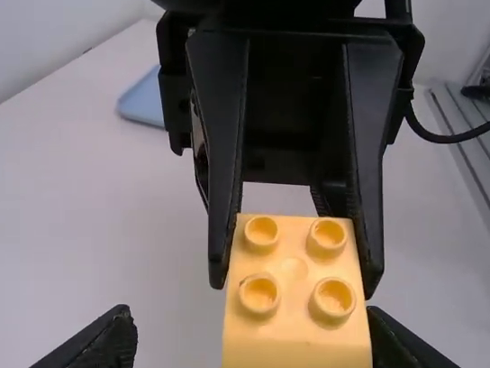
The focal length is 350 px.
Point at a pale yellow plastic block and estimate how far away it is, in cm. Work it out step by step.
Position in the image: (294, 330)
Edge pixels: (224, 312), (366, 312)
Size in pixels = 366 - 224 = 142 px
Actual size ≈ 3.0 cm
Distance = focal length * actual size / size in pixels = 350 * 3.0 / 142 = 7.4 cm
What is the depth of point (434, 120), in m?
0.66
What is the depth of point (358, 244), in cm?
8.6
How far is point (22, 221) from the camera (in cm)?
33.4
